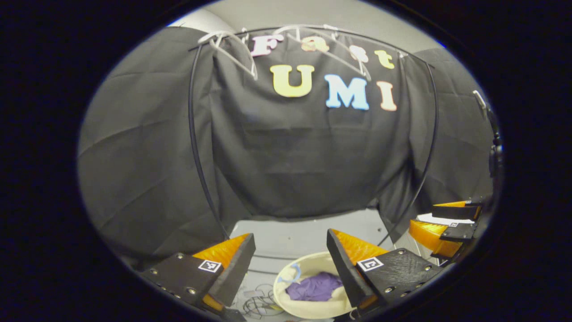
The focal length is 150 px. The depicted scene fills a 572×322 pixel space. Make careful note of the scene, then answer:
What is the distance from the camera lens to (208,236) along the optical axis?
1000 millimetres

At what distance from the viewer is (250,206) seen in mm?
1421

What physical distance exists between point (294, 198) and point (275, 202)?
0.650 feet

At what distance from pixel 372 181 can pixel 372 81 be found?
3.355 ft

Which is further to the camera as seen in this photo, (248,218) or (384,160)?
(248,218)

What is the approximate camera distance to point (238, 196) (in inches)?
54.90

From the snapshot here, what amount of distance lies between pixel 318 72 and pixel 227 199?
149.4 centimetres

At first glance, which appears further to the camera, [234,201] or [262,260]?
[234,201]

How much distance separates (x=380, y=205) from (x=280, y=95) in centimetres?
157.9

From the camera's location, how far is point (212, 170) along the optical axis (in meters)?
1.143

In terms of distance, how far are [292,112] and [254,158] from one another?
0.519m

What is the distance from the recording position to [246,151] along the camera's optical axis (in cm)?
115.2

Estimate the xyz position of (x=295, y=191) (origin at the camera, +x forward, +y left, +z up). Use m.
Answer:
(1.258, -0.089, -0.280)

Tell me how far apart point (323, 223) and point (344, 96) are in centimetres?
130.6

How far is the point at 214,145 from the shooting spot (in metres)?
1.142

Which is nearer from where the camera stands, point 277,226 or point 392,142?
point 392,142

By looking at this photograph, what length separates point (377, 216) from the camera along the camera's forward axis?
4.117 ft

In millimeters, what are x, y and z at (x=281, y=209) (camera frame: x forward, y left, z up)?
(1366, 39, -521)

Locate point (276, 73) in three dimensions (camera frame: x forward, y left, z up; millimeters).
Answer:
(876, 70, 769)

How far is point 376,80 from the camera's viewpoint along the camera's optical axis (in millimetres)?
757

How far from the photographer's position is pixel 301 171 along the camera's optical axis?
3.851 ft
